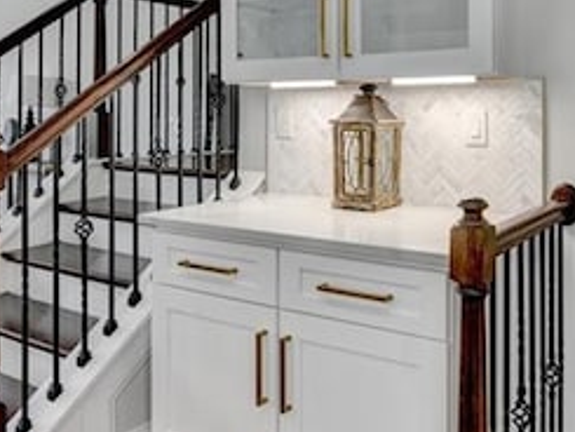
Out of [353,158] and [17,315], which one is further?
[17,315]

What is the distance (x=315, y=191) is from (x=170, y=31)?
82 centimetres

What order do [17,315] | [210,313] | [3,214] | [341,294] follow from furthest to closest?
[3,214] > [17,315] > [210,313] > [341,294]

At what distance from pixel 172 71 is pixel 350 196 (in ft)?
7.91

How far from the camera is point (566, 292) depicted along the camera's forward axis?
203cm

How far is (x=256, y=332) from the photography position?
2.07m

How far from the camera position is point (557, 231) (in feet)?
6.43

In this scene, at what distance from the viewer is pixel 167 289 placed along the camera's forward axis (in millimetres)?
2308

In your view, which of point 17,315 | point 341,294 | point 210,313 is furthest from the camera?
point 17,315

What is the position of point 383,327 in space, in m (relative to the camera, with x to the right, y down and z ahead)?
(0.26, 0.28, 1.79)

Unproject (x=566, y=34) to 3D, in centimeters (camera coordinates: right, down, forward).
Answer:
(87, -56, 191)

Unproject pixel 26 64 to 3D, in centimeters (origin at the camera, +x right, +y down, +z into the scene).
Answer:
(-198, -122, 556)

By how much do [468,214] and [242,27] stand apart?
4.22 feet

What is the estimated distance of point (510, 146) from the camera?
6.87 feet

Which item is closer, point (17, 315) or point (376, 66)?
point (376, 66)

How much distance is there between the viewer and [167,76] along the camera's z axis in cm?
398

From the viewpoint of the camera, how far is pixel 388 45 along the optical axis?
6.60ft

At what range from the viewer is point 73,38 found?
16.9 feet

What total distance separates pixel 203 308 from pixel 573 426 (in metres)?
1.23

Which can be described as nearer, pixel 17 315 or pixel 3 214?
pixel 17 315

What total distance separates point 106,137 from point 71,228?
0.73m

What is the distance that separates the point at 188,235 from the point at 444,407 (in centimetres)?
97

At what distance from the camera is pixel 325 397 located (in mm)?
1956
